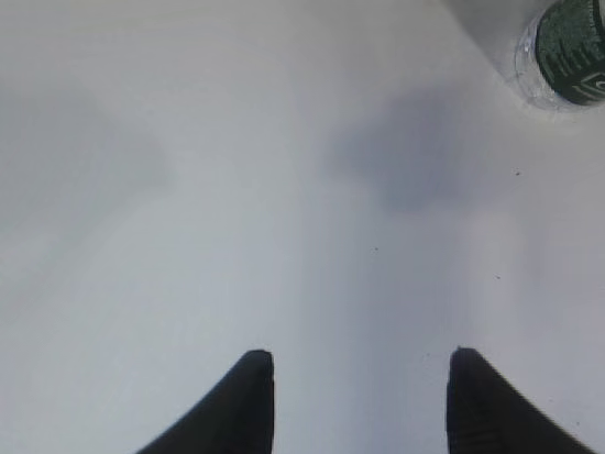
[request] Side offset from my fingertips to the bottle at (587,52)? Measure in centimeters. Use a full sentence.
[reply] For the fingers to line up with the bottle at (587,52), the hand should shift 10.4 cm right.
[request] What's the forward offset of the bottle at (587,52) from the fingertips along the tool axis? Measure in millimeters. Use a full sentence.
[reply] For the fingertips to be even with the bottle at (587,52), the arm must advance 163 mm.
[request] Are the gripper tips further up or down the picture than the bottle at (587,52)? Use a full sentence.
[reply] The gripper tips are further down in the picture.
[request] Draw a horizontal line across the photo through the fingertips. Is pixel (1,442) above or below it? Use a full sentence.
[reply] Pixel (1,442) appears below the fingertips in the photo.
